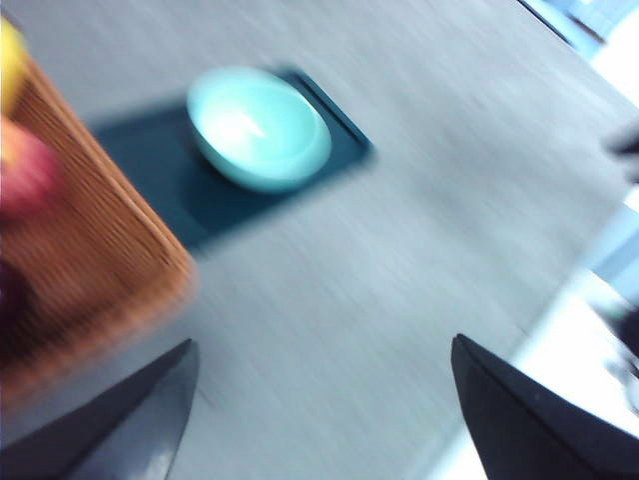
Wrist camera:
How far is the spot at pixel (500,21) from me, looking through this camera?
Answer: about 833mm
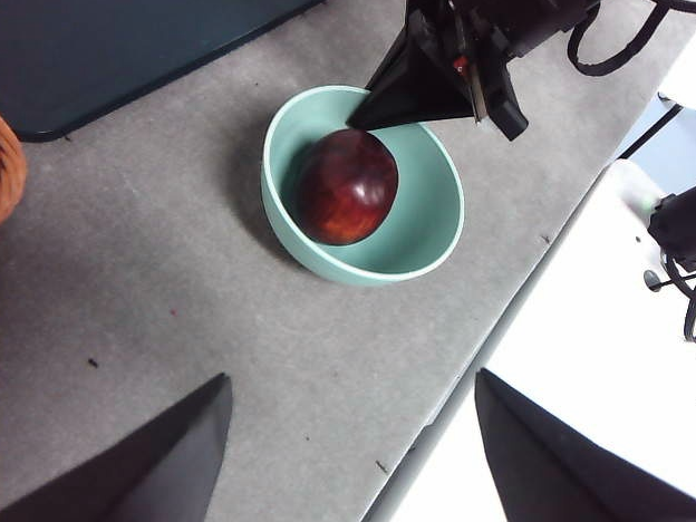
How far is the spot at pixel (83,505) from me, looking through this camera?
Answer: about 72mm
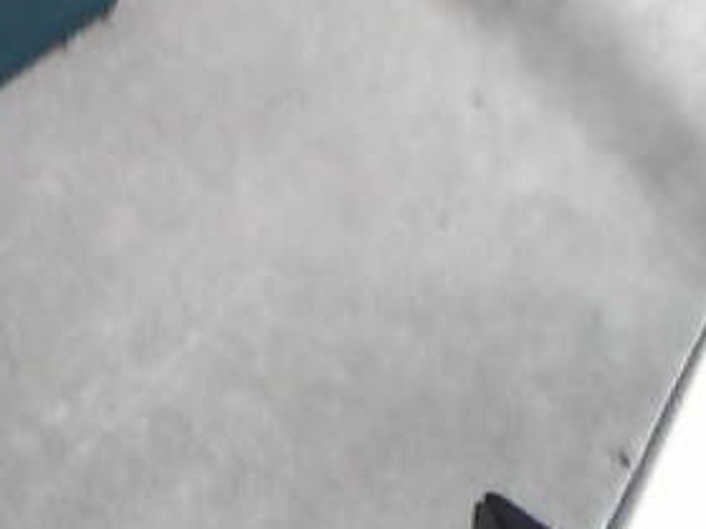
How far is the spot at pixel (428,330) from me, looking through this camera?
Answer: about 422mm
